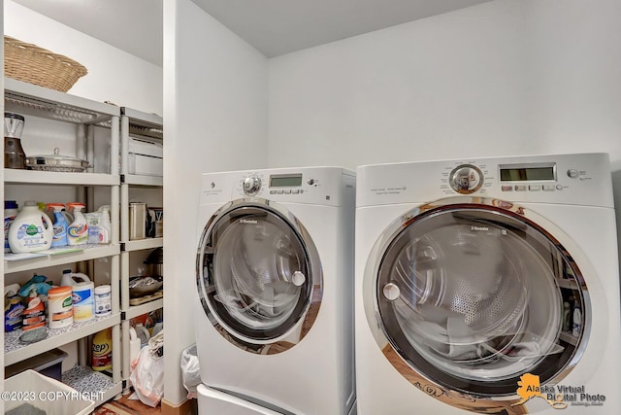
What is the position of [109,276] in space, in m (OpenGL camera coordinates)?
(-1.32, -0.45, -1.90)

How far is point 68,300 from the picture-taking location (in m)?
1.50

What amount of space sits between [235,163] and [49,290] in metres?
1.20

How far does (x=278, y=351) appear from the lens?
3.45 ft

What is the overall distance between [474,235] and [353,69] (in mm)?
1393

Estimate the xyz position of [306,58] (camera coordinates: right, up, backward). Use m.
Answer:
(-0.03, 1.02, -1.98)

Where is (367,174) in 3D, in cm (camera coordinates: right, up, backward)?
(18, 11, -94)

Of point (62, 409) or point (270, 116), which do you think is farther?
point (270, 116)

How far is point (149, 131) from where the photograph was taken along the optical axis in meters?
2.12

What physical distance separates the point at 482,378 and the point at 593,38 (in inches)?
43.6

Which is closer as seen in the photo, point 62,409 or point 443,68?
point 62,409

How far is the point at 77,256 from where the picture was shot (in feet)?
4.85

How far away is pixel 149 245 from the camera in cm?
184

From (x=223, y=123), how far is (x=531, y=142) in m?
1.64

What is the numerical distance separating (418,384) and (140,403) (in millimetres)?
1565

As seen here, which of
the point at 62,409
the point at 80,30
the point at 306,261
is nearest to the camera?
the point at 306,261

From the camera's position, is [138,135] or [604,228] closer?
[604,228]

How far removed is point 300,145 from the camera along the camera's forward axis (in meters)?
2.01

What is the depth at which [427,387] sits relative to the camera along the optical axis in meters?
0.84

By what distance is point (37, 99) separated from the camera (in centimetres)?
139

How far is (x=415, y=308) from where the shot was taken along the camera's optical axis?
0.93 m

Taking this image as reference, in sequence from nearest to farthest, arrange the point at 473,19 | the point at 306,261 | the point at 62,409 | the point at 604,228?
the point at 604,228, the point at 306,261, the point at 62,409, the point at 473,19

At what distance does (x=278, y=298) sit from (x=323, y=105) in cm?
131
